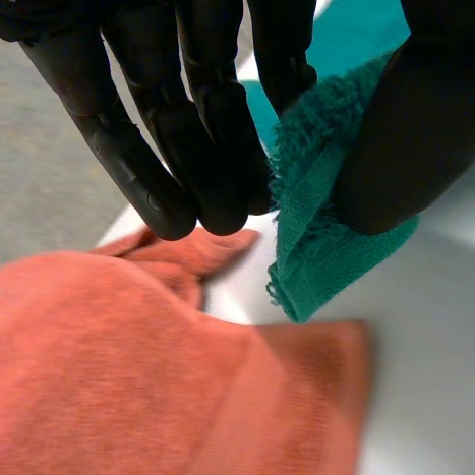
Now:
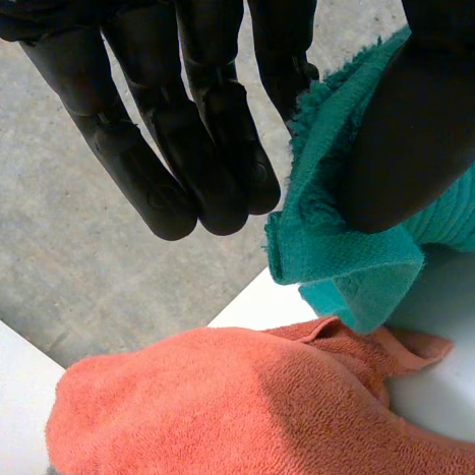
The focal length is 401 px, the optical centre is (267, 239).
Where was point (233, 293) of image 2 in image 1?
[111, 218]
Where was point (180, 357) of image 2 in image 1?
out of view
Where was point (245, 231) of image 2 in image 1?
hidden
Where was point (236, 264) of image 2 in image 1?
[109, 188]
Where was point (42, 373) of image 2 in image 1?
out of view
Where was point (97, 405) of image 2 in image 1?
out of view
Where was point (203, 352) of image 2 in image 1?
[17, 280]
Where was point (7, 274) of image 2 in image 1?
out of view
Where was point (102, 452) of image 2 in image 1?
out of view
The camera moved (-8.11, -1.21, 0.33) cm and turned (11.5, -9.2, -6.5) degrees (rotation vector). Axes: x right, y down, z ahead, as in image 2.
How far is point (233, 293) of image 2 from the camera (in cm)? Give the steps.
Match in image 1: (111, 218)
Lens distortion: small
With the camera's turn undone = (111, 218) rotated by (-11.5, 9.2, 6.5) degrees = (179, 285)
Disparity in x = 179 - 233 = -54 px
Pixels from centre = 179 - 267 = -88 px
Depth = (focal length * move right - pixels from centre * move ahead) / disparity = (401 * (-8.11) - (-88) * 0.33) / (-54) = (-3252.11 - (-29.04)) / (-54) = -3223.07 / (-54) = 59.7 cm
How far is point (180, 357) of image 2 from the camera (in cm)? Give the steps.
Match in image 1: out of view, so can't triangulate
Estimated depth: about 27.0 cm
